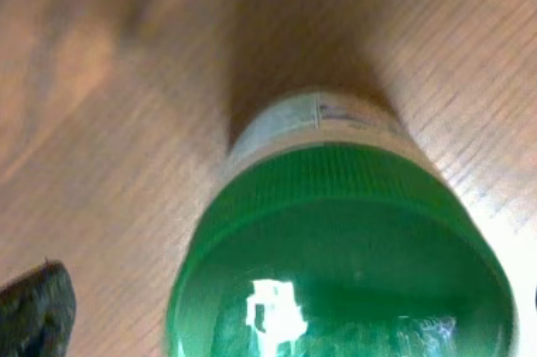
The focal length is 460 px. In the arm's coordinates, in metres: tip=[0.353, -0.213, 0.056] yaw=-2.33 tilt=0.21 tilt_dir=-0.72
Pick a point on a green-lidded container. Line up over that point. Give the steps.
Green-lidded container: at (344, 291)
Spot straight below the gripper: (295, 300)
Offset right in the image ~ 0.008 m
Offset up in the image ~ 0.012 m
Image right, in the arm's axes = (cos(yaw), sin(yaw)) = (cos(-2.33), sin(-2.33)) = (-0.688, -0.725)
Image up, in the arm's axes = (-sin(yaw), cos(yaw)) = (0.725, -0.688)
Move = offset right * image right + offset up * image up = 0.008 * (-0.688, -0.725) + 0.012 * (0.725, -0.688) = (0.003, -0.014) m
Goal = tip + move = (0.353, -0.213) + (0.003, -0.014) = (0.356, -0.227) m
Length of the move = sqrt(0.003**2 + (-0.014)**2) = 0.014 m
Lined up already (within 0.02 m)? 0.014 < 0.02, so yes
